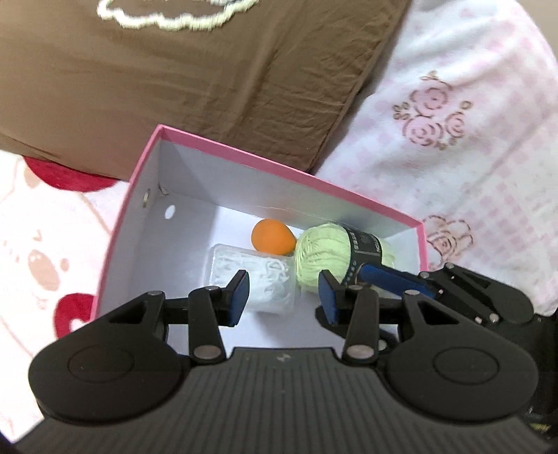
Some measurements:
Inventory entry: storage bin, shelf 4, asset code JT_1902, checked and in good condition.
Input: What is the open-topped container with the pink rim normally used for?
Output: Holding or storing things
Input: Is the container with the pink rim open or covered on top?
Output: Open
Input: Which is nearest the camera out of the orange ball located at (272, 241) and the spot located at (209, 77)?
Output: The spot located at (209, 77).
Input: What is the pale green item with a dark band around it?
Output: A skein of yarn
Input: From the orange ball located at (272, 241), how far is the spot located at (209, 77)?
Output: 16.8 cm.
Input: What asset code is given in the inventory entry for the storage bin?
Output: JT_1902
Input: Determine whether the pale green yarn skein located at (324, 255) is positioned at a distance of less than 50 cm from the camera.
Output: Yes.
